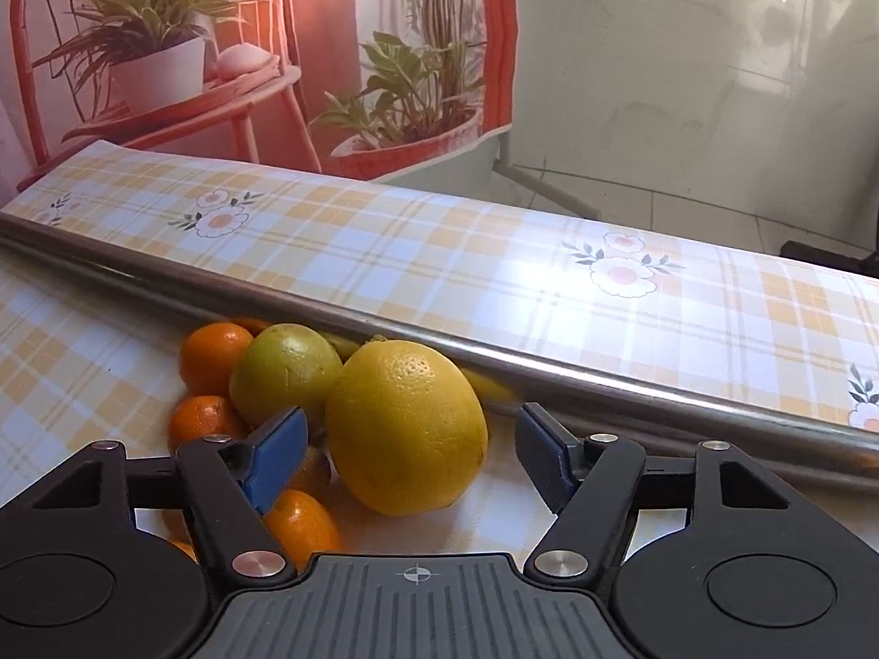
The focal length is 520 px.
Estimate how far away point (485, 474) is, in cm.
19.1
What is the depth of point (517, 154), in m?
1.263
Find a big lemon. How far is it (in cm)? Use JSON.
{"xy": [406, 419], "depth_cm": 15.6}
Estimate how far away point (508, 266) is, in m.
0.288
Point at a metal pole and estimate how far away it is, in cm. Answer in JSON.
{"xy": [666, 419], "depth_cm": 17.4}
